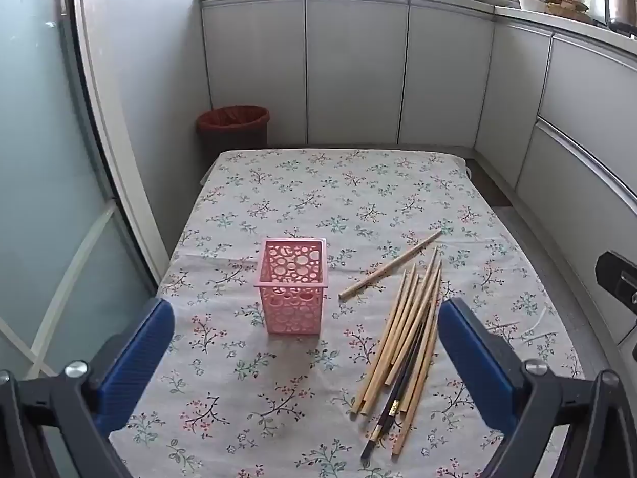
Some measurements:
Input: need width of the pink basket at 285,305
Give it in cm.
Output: Approximately 7.2 cm
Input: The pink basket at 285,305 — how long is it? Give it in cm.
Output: Approximately 11.8 cm
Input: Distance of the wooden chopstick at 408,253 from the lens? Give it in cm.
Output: Approximately 47.9 cm
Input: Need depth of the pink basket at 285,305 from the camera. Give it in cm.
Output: Approximately 33.8 cm
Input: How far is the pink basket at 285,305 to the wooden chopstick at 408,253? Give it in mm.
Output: Approximately 236 mm
